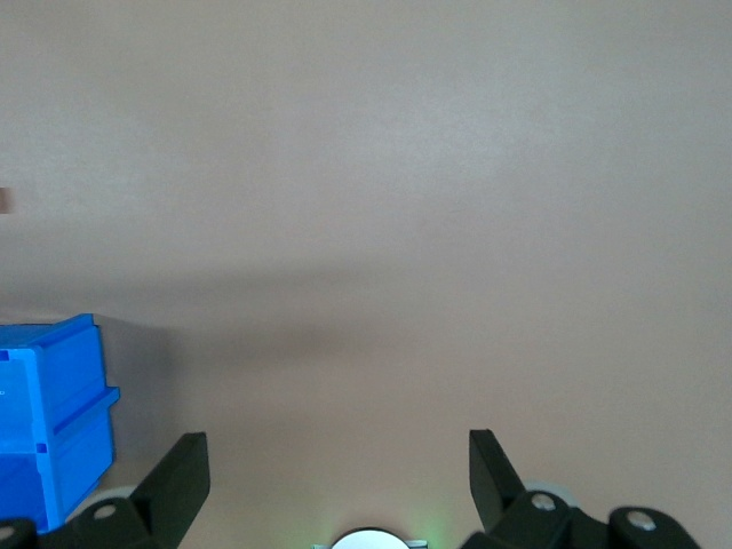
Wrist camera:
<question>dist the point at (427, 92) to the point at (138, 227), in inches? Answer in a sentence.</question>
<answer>The distance separating the point at (427, 92) and the point at (138, 227) is roughly 17.4 in.</answer>
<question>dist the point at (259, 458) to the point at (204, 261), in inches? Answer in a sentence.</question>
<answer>The distance separating the point at (259, 458) and the point at (204, 261) is roughly 12.4 in.</answer>
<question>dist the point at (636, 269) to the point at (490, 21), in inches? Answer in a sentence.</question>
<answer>The distance separating the point at (636, 269) and the point at (490, 21) is roughly 15.4 in.</answer>
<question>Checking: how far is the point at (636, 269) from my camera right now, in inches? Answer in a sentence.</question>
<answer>The photo places the point at (636, 269) at a depth of 24.3 in.</answer>
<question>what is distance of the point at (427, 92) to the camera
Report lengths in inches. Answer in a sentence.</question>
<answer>The distance from the camera to the point at (427, 92) is 22.9 in.</answer>
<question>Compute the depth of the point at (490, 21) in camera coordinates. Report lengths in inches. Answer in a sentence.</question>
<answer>From the viewpoint of this photo, the point at (490, 21) is 22.2 in away.</answer>
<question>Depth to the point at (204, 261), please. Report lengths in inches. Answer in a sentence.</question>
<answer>Relative to the camera, the point at (204, 261) sits at a depth of 24.9 in.</answer>
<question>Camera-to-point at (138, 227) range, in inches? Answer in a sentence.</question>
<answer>The distance between the camera and the point at (138, 227) comes out to 24.6 in.</answer>
